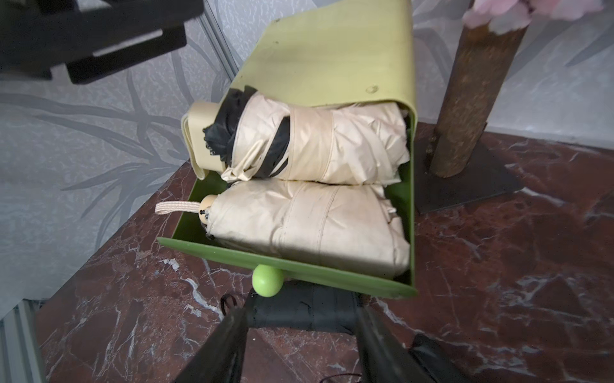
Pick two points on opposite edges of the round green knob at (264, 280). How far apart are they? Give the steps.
Real size ~ 2.3 cm
Edge pixels: (252, 277), (282, 285)
Size in pixels = sqrt((282 - 252)**2 + (285 - 277)**2) = 31 px
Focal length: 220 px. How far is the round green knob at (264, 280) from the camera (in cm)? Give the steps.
Depth = focal length * real size / size in pixels = 220 * 2.3 / 31 = 16.3 cm
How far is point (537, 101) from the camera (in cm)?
34.9
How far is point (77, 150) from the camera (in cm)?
47.3
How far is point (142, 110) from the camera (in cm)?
54.4
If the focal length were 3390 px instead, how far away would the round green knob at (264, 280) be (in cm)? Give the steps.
Depth = focal length * real size / size in pixels = 3390 * 2.3 / 31 = 251.5 cm
